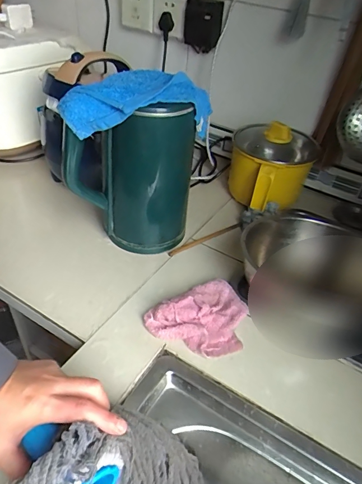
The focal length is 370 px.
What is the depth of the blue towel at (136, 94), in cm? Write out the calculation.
Edges: (57, 107), (211, 106)
Actual span ≈ 22.0 cm
Span in pixels = √((211 - 57)² + (107 - 106)²) = 154 px
Depth = focal length × actual span / span in pixels = 370 × 22.0 / 154 = 52.9 cm
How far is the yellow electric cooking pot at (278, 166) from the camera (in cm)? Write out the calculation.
Edges: (230, 159), (317, 159)
Actual span ≈ 17.2 cm
Span in pixels = 317 - 230 = 87 px
Depth = focal length × actual span / span in pixels = 370 × 17.2 / 87 = 73.1 cm
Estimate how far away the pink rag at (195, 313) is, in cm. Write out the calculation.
Edges: (143, 316), (245, 316)
Actual span ≈ 14.4 cm
Span in pixels = 245 - 143 = 102 px
Depth = focal length × actual span / span in pixels = 370 × 14.4 / 102 = 52.2 cm
